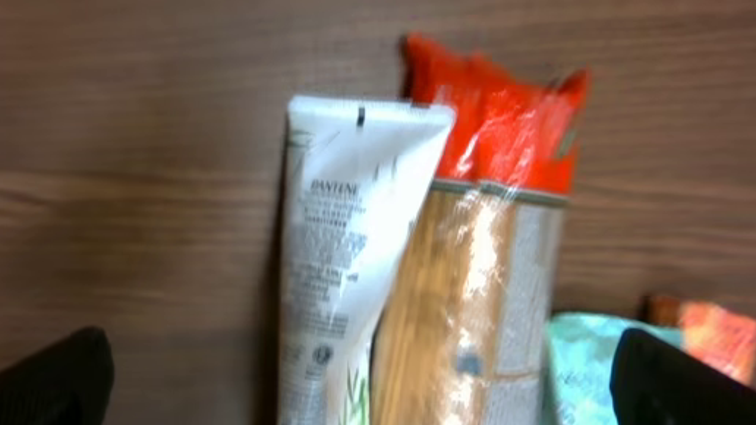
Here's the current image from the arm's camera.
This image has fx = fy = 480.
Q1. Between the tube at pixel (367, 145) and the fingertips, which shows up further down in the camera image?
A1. the fingertips

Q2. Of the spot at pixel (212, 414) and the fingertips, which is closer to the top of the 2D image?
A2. the fingertips

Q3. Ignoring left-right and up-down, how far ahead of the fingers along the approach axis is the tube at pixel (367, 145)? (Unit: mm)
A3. 113 mm

